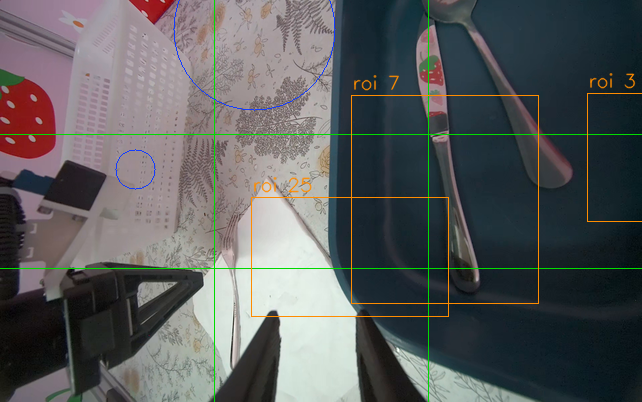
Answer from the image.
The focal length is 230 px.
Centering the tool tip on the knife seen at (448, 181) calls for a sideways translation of 9.1 cm right.
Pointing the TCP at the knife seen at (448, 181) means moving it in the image up.
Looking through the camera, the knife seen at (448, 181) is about 15.3 cm away.
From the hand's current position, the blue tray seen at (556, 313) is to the right.
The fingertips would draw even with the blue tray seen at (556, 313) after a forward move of 1.7 cm.
